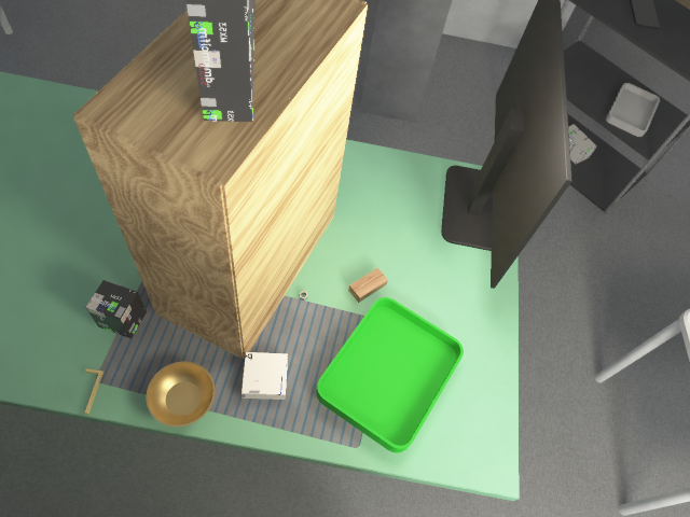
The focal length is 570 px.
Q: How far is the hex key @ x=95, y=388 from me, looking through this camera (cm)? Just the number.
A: 98.7
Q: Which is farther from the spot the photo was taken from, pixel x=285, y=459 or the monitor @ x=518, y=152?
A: pixel x=285, y=459
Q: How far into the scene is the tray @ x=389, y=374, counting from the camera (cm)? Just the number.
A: 106.3
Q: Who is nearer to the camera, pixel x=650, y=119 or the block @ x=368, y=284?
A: block @ x=368, y=284
